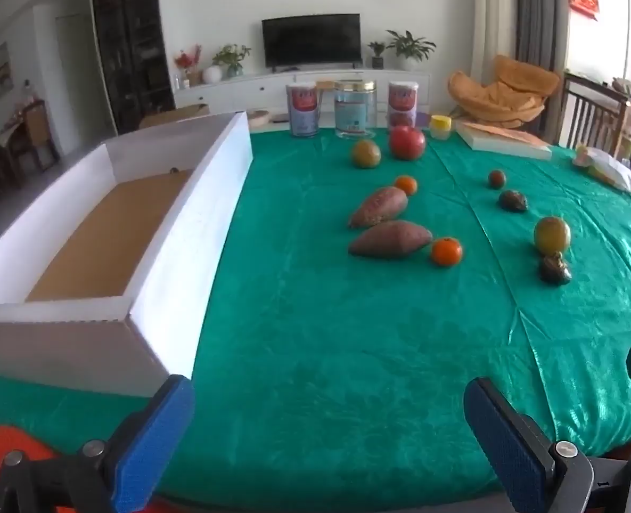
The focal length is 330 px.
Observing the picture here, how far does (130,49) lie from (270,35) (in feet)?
4.675

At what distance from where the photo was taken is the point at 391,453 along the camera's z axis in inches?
7.39

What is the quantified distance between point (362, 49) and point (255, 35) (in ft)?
3.207

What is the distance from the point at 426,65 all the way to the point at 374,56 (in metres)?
0.483

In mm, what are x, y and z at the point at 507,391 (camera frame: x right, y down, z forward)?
(153, 104, 213)

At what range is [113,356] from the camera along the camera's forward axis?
0.183 m

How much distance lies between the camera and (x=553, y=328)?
25.5 cm

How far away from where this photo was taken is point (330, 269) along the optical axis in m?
0.341

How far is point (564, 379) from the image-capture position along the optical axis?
211 mm

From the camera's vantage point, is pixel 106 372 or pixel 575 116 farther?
pixel 575 116

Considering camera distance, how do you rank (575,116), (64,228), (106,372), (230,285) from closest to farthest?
(106,372)
(230,285)
(64,228)
(575,116)

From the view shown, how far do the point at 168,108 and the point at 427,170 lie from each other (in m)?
3.159

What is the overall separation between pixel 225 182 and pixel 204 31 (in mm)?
3066

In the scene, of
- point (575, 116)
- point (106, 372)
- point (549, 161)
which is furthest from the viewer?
point (575, 116)

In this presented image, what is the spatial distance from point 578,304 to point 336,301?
10.78 inches

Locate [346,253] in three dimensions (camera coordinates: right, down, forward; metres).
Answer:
(0.034, -0.004, 0.359)

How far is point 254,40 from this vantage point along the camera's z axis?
8.339 ft

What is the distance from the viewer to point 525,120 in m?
1.615

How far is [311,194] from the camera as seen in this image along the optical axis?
47.1 cm

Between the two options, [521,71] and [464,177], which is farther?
[521,71]

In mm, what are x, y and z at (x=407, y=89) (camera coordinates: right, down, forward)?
(185, -348, 600)

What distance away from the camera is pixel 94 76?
3279mm

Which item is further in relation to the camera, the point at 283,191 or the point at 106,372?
the point at 283,191
